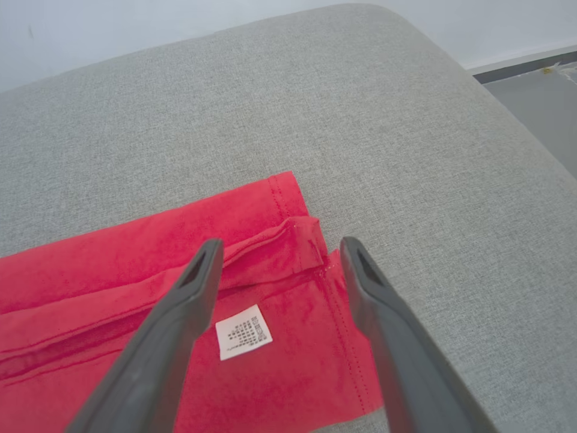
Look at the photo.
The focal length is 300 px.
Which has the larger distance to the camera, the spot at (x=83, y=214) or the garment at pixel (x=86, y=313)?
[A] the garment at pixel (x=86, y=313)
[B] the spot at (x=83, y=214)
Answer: B
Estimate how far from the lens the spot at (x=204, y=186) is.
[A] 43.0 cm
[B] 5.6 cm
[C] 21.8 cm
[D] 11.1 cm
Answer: C
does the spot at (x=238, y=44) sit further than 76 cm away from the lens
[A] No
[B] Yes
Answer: A
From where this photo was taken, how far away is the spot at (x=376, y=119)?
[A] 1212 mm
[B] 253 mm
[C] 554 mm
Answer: B
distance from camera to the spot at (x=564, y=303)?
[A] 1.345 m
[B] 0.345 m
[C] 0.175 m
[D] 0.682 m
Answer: C
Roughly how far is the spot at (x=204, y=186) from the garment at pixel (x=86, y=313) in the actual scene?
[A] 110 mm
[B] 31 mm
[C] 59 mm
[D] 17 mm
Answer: A
